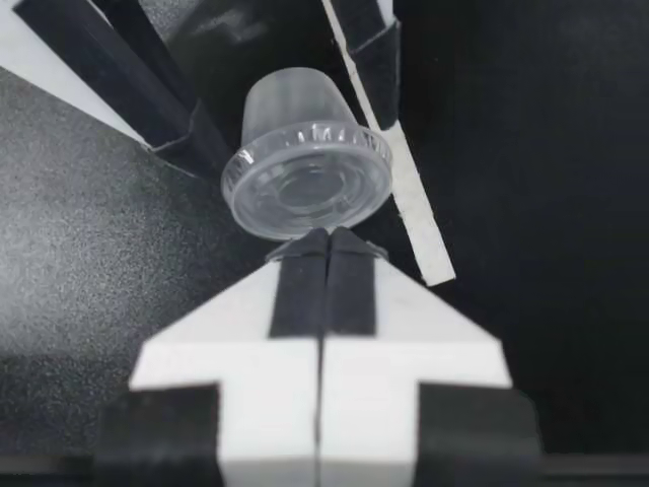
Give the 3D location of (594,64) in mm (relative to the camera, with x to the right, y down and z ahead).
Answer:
(74, -51, 175)

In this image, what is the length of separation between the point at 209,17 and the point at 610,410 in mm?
171

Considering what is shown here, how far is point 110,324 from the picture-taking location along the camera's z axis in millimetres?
220

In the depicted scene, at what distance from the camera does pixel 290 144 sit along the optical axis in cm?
12.8

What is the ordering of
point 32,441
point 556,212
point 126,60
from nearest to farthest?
point 126,60 < point 556,212 < point 32,441

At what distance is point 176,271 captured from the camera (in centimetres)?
21.3

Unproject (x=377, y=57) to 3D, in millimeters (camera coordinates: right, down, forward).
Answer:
(14, -47, 157)

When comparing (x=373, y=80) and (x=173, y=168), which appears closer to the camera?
(x=373, y=80)

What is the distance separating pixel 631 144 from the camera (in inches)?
6.72

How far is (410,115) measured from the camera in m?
0.19

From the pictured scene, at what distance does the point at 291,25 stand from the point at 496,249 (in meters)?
0.10

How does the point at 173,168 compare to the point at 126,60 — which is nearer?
the point at 126,60

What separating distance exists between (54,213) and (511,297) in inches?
6.29

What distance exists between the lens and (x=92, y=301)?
0.22m

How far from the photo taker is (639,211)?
169 millimetres

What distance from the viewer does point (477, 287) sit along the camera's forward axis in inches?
7.10

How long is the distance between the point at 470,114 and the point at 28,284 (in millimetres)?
163

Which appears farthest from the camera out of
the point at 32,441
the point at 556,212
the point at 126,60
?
the point at 32,441

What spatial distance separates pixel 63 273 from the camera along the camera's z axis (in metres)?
0.23

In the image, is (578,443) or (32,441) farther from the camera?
(32,441)

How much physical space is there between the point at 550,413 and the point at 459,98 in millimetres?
91

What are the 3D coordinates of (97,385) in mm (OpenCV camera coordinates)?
(-76, 45, 219)

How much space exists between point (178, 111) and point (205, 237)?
0.07 meters
